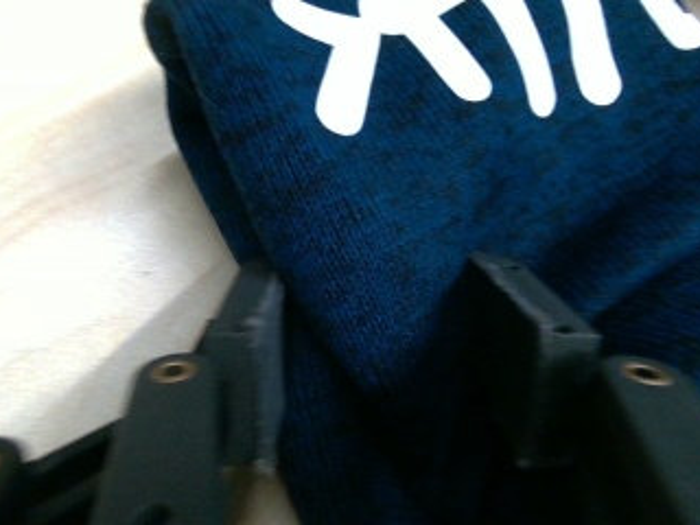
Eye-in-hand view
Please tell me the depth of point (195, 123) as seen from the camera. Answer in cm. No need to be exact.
Point (195, 123) sits about 10 centimeters away.
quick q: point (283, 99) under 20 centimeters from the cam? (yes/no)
Yes.
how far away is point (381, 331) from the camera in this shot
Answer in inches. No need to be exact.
3 inches or so.
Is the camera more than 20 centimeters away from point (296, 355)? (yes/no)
No.
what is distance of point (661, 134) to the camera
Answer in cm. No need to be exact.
It's about 11 centimeters away.
